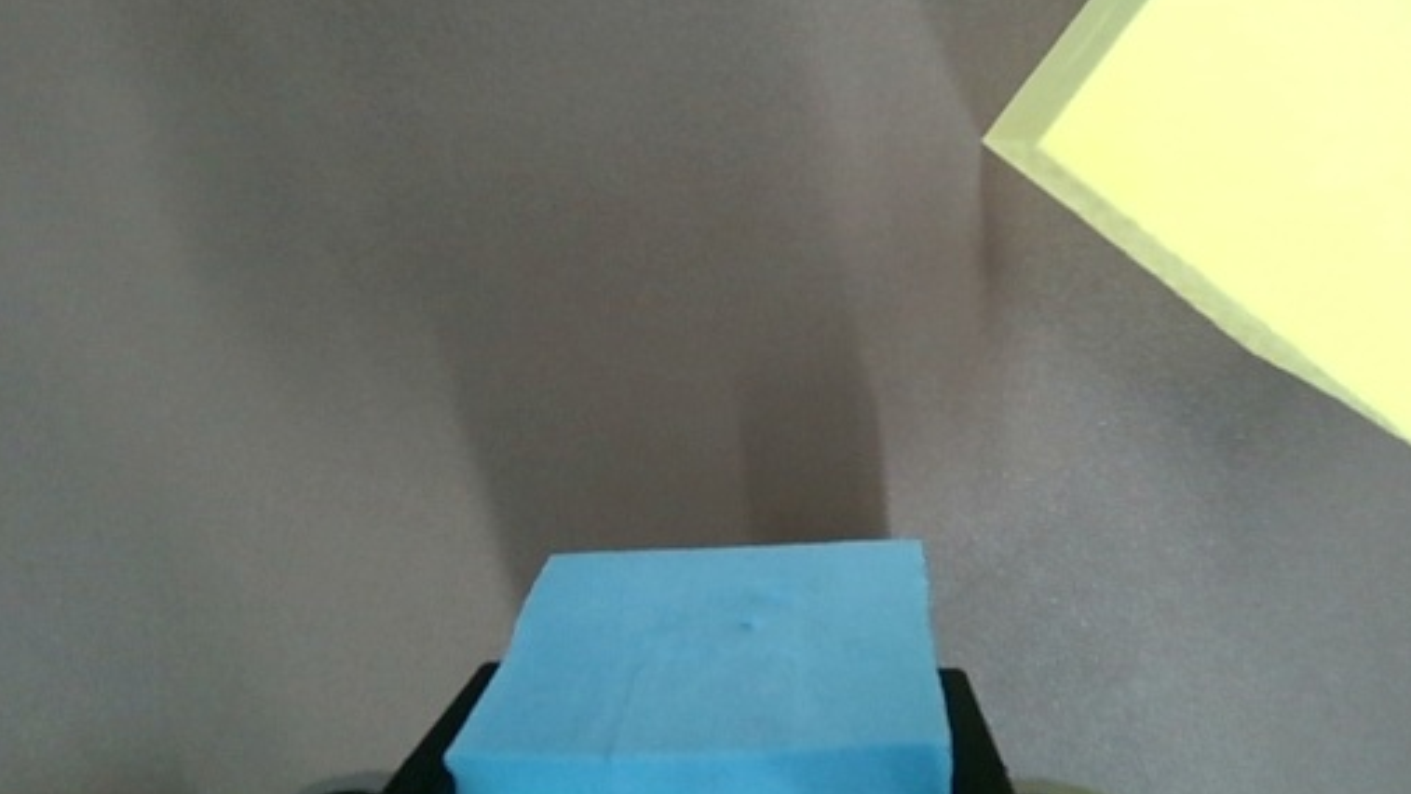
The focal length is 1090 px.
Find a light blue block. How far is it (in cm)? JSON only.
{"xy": [702, 761], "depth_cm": 12.1}
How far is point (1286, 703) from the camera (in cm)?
20.1
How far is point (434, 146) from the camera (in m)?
0.190
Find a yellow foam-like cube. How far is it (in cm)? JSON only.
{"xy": [1359, 99], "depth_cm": 12.2}
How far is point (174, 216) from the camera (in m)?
0.196
